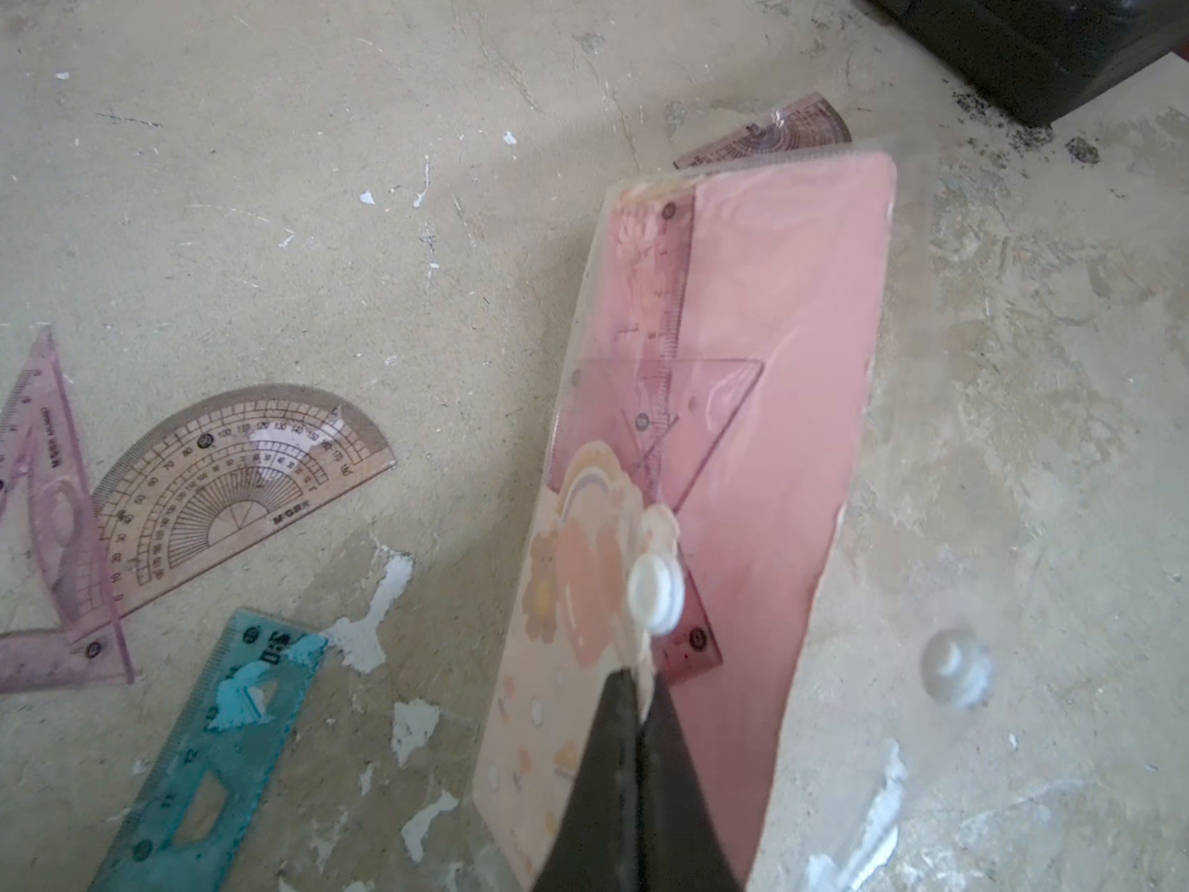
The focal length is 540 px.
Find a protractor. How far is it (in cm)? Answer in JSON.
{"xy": [243, 486], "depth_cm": 17.9}
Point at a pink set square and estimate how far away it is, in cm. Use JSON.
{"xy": [19, 513], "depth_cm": 17.0}
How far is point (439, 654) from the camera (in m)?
0.164
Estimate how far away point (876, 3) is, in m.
0.334
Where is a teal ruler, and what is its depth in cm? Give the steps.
Location: (209, 764)
Edges: (165, 742), (263, 793)
Size in pixels = √((263 − 165)² + (793 − 742)²) = 110 px
Real size ≈ 3.1 cm
Depth = focal length × real size / size in pixels = 540 × 3.1 / 110 = 15.2 cm
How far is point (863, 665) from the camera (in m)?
0.173
